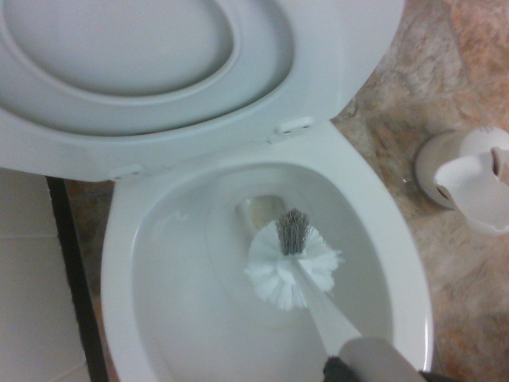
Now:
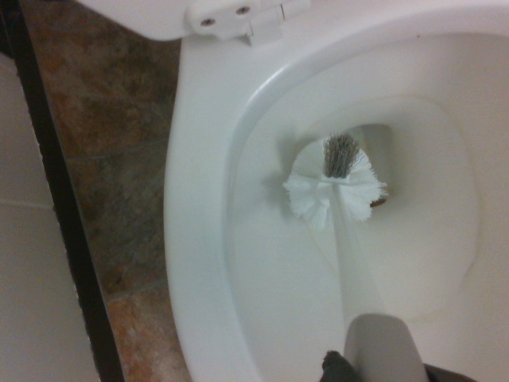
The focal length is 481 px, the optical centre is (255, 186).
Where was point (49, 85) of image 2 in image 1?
hidden
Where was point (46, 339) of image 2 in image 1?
[47, 327]
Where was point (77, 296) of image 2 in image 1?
[71, 296]
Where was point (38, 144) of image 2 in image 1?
[49, 188]
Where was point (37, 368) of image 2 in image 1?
[40, 346]
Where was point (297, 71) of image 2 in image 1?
[182, 191]
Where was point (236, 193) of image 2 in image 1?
[148, 257]
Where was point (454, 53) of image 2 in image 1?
[291, 172]
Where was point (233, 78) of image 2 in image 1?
[141, 199]
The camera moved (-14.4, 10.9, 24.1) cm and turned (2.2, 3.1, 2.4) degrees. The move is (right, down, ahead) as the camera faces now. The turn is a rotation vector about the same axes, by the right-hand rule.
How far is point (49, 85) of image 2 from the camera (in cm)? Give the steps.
Same point in image 1: hidden, so can't triangulate
Estimated depth ≈ 70.3 cm
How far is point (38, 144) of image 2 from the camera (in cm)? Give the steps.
Same point in image 1: (49, 188)
Lens distortion: small
Corrected for the turn = (49, 188) rotated by (-2.2, -3.1, -2.4) degrees = (18, 216)
Disparity in y = 216 − 144 = 72 px
Pixels from centre = 216 − 186 = 30 px
Depth = (focal length × move down − pixels from centre × move ahead) / disparity = (481 × 10.9 − 30 × 24.1) / 72 = (5242.9 − 723) / 72 = 4519.9 / 72 = 62.8 cm
